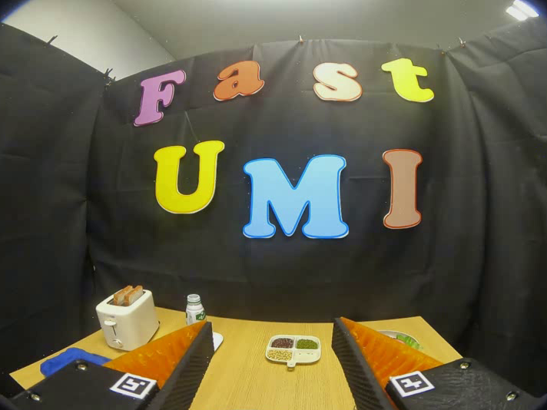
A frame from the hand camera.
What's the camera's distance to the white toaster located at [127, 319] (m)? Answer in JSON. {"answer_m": 0.561}
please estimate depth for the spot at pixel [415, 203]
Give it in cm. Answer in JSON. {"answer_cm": 82.8}
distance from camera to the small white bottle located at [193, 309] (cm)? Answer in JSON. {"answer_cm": 64.9}
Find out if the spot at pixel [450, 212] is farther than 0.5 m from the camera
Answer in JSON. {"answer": true}
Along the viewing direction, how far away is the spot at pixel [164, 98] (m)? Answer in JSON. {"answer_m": 1.076}
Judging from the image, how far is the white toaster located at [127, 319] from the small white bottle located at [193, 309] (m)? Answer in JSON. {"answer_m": 0.210}
